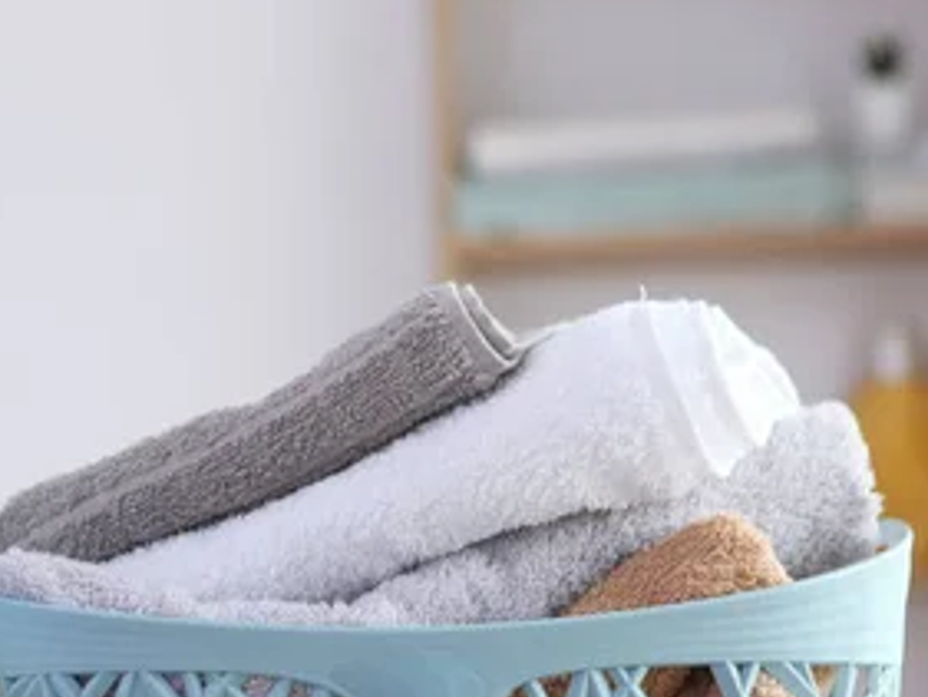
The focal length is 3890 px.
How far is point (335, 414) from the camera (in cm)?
164.5
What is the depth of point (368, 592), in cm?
164.3
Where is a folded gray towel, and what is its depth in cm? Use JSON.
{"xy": [543, 556], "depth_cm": 161.3}
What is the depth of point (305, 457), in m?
1.656
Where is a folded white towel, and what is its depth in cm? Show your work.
Location: (506, 460)
Opposite edges: (130, 579), (777, 361)
Size in pixels = √((777 − 130)² + (579 − 361)²) = 683 px
Physical size ≈ 28.1 cm
Distance = focal length × physical size ÷ size in pixels = 3890 × 28.1 ÷ 683 = 160.0 cm
